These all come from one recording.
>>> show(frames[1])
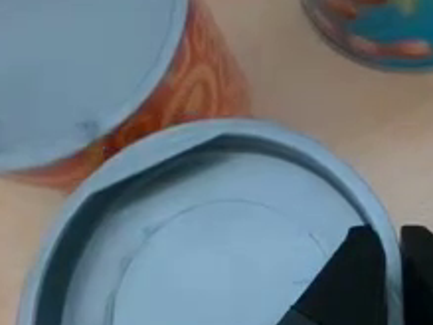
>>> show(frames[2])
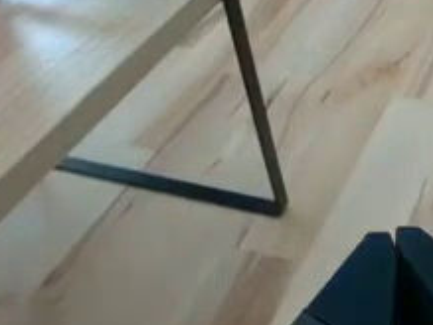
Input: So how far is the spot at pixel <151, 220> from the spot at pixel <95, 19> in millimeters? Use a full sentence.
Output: The vector from the spot at pixel <151, 220> to the spot at pixel <95, 19> has a length of 152 millimeters.
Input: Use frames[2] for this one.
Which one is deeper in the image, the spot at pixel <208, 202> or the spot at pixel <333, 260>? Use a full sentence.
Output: Ranking the spot at pixel <333, 260> and the spot at pixel <208, 202> by depth, the farther comes out as the spot at pixel <208, 202>.
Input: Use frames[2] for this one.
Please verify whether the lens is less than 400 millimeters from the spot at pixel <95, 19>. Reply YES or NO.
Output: YES
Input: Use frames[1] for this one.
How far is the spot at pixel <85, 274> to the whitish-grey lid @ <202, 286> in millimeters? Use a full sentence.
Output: distance from the spot at pixel <85, 274> to the whitish-grey lid @ <202, 286> is roughly 21 millimeters
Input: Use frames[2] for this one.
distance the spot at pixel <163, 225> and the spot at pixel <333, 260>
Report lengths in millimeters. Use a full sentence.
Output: The estimated distance from the spot at pixel <333, 260> to the spot at pixel <163, 225> is 104 millimeters.
